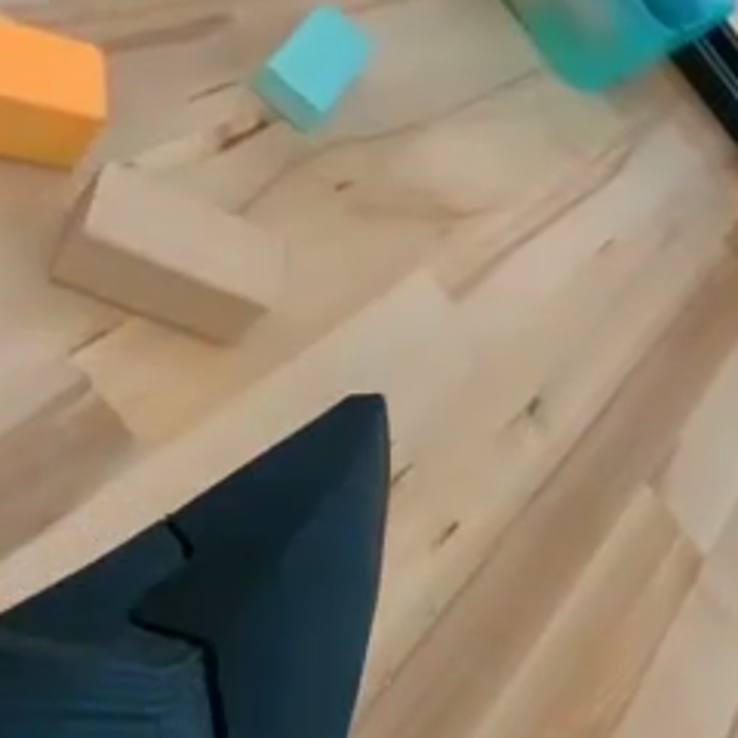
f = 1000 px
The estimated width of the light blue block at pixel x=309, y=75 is 2.9cm.
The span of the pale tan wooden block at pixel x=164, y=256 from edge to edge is 3.8cm.
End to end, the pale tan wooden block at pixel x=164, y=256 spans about 6.3cm.
